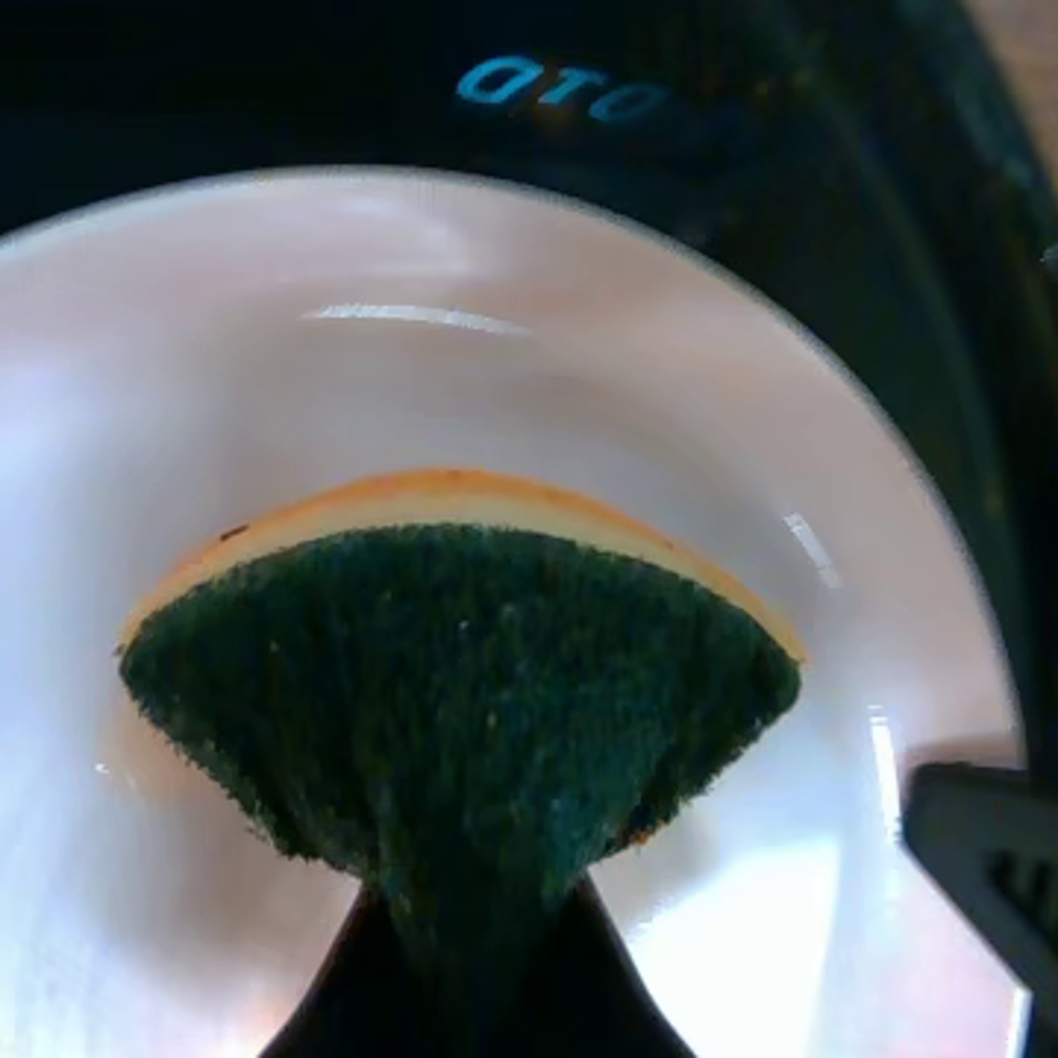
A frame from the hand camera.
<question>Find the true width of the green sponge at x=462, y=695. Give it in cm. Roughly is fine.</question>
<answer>I'd estimate 4 centimeters.</answer>
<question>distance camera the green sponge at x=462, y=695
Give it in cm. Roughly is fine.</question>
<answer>About 8 centimeters.</answer>
